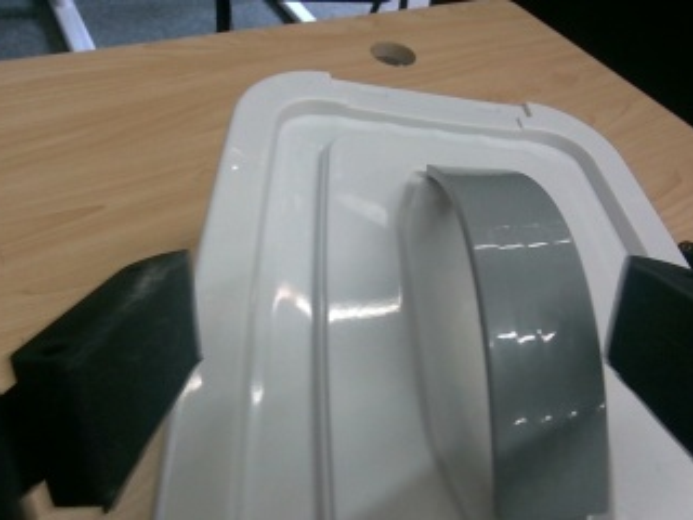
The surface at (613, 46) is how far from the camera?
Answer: Around 104.5 cm
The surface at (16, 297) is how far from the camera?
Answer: Around 27.2 cm
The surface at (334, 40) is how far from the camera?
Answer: Around 50.2 cm
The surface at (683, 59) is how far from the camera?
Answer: Around 97.6 cm
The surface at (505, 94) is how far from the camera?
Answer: Around 48.0 cm
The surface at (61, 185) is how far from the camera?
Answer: Around 32.7 cm
